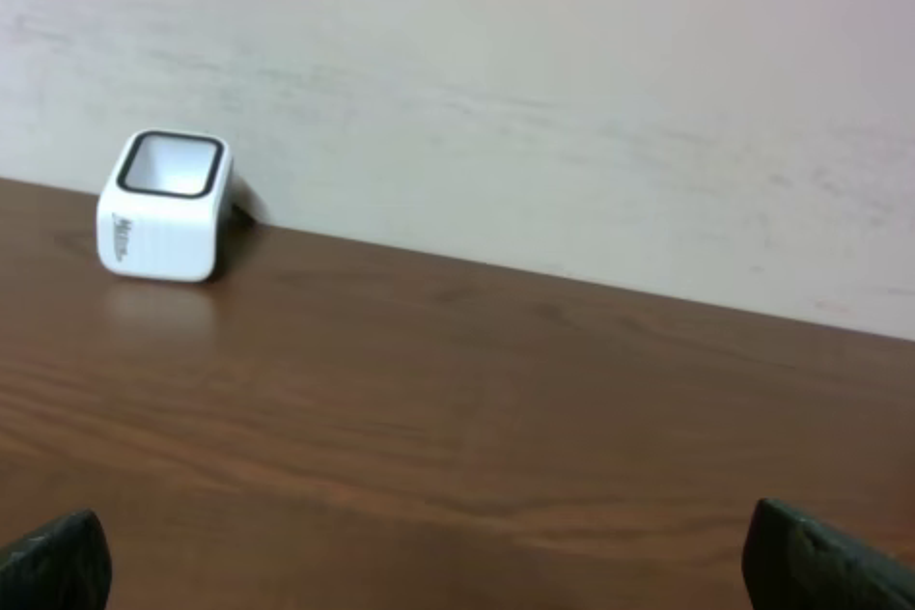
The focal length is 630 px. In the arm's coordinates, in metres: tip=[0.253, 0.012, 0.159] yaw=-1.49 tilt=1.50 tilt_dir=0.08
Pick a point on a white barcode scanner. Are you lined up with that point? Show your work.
White barcode scanner: at (165, 201)
Spot straight below the gripper: below the image
Offset right in the image ≈ -0.182 m
Offset up in the image ≈ 0.379 m
Image right, in the arm's axes = (cos(yaw), sin(yaw)) = (cos(-1.49), sin(-1.49)) = (0.081, -0.997)
Image up, in the arm's axes = (-sin(yaw), cos(yaw)) = (0.997, 0.081)
Move = offset right * image right + offset up * image up = -0.182 * (0.081, -0.997) + 0.379 * (0.997, 0.081) = (0.363, 0.212) m
Target = tip + move = (0.253, 0.012) + (0.363, 0.212) = (0.616, 0.224) m
Distance to move = sqrt(0.363^2 + 0.212^2) = 0.420 m
Lined up (within 0.02 m)? 0.420 >= 0.02, so no
